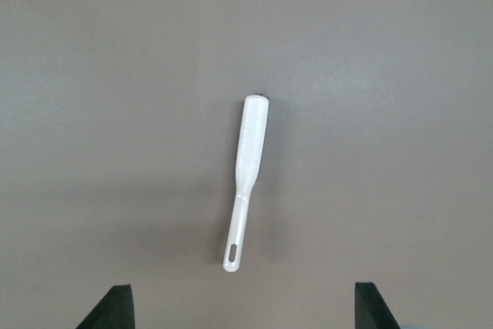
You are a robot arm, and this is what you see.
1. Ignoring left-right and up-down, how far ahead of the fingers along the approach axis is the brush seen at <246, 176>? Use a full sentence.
To be level with the brush seen at <246, 176>, the gripper must still advance 43.6 cm.
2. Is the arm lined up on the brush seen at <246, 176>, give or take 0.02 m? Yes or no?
no
